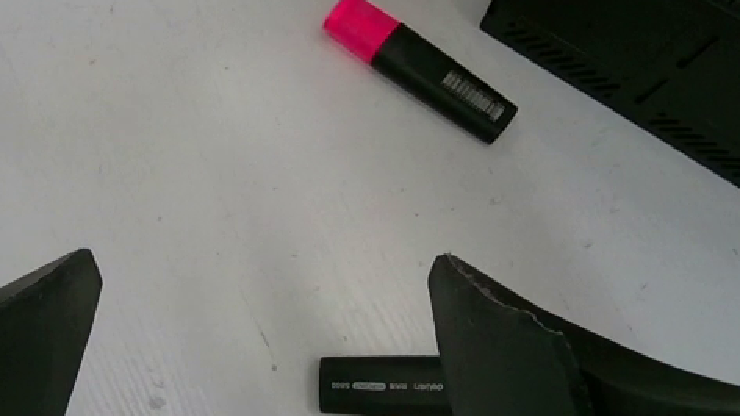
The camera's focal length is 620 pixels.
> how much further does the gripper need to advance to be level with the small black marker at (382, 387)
around 22 millimeters
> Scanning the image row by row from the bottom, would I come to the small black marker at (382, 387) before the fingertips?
yes
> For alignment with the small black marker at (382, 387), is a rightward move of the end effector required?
yes
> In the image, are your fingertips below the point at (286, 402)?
no
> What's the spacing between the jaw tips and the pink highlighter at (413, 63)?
around 187 millimeters
